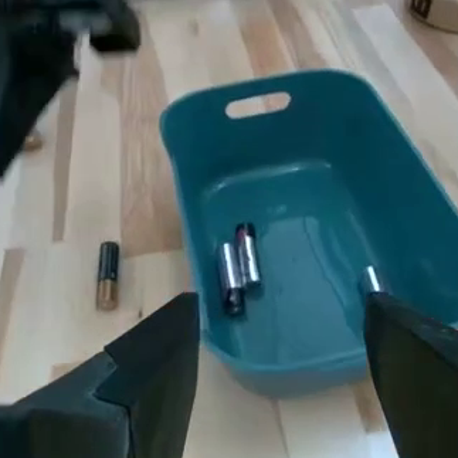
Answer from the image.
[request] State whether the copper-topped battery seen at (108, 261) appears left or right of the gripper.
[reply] left
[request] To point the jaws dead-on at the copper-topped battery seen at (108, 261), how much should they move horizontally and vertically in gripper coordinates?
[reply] left 9.8 centimetres, down 7.3 centimetres
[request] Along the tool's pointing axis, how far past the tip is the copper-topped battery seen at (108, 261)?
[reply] 19.6 centimetres
